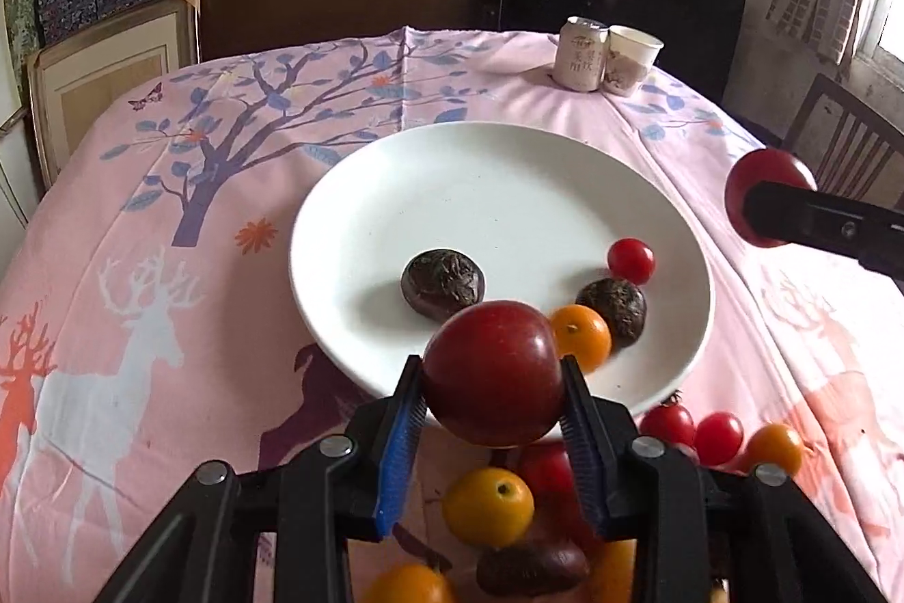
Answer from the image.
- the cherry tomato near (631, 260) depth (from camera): 25.3 centimeters
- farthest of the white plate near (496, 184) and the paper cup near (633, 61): The paper cup
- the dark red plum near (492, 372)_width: 3.6 centimeters
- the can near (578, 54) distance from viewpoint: 47.1 centimeters
